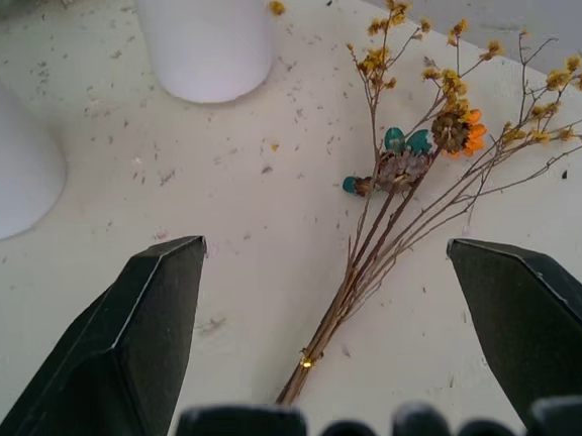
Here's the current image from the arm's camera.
Of the spot at pixel (525, 171) and the spot at pixel (547, 309), the one nearer the lens is the spot at pixel (547, 309).
Comparing how far the spot at pixel (197, 285) and the spot at pixel (304, 327) are from the camera, the farther is the spot at pixel (304, 327).
Of the two, the spot at pixel (498, 133) and the spot at pixel (171, 355), the farther is the spot at pixel (498, 133).
Taking depth into account, the spot at pixel (547, 309) and the spot at pixel (415, 383) are 5.8 in apart.
The spot at pixel (415, 383) appears at a camera distance of 7.8 in.
The 3D distance between the spot at pixel (171, 355) and the spot at pixel (498, 133) comes to 10.2 in.
Straight-line distance, the spot at pixel (197, 285) to the spot at pixel (525, 171): 9.3 in.
